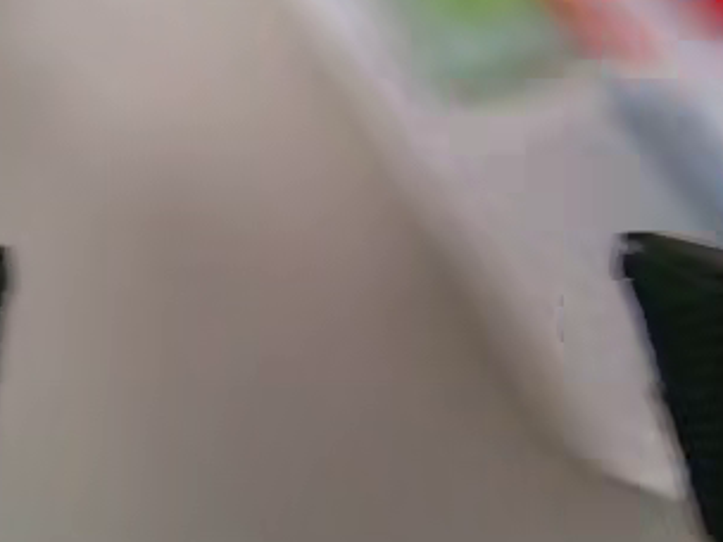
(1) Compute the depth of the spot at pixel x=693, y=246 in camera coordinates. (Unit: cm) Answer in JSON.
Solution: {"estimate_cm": 9.9}
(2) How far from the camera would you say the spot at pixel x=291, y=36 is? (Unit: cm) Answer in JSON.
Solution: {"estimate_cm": 19.8}
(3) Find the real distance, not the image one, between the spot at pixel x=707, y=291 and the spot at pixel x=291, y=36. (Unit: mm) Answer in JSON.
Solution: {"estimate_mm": 130}
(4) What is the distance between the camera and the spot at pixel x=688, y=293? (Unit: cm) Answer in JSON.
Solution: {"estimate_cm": 9.2}
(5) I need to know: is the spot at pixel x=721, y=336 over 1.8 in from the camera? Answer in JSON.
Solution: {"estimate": true}
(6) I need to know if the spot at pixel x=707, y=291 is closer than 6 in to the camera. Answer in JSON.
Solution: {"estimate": true}
